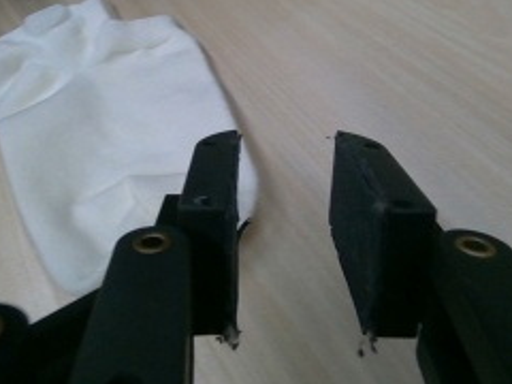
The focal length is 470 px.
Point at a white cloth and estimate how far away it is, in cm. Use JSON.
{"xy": [101, 90], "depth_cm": 19.4}
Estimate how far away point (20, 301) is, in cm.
15.4
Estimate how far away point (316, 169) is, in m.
0.160
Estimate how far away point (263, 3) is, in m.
0.205
